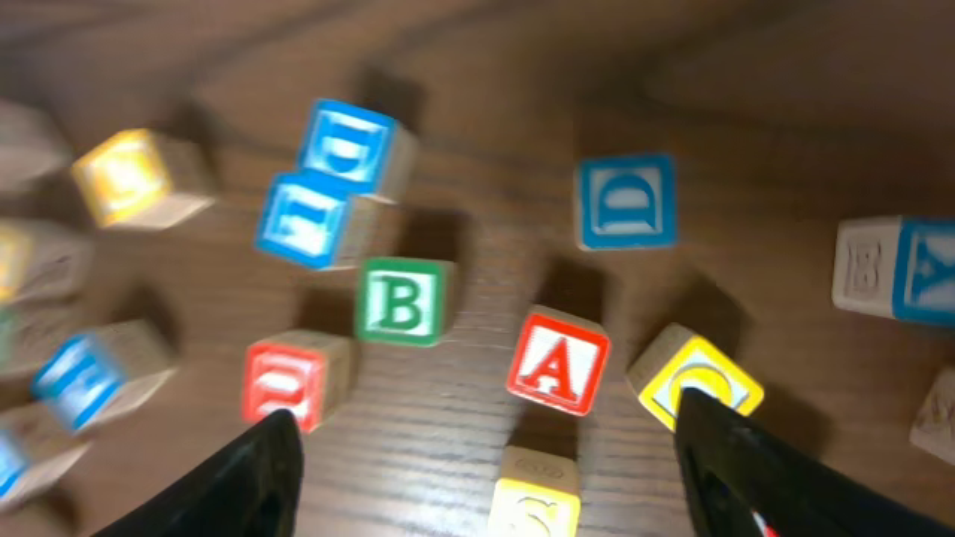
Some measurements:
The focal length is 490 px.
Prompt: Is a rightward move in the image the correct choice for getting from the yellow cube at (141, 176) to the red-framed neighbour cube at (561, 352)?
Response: yes

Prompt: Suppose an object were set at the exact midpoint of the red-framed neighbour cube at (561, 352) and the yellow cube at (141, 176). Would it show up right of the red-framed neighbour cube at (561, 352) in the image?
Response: no

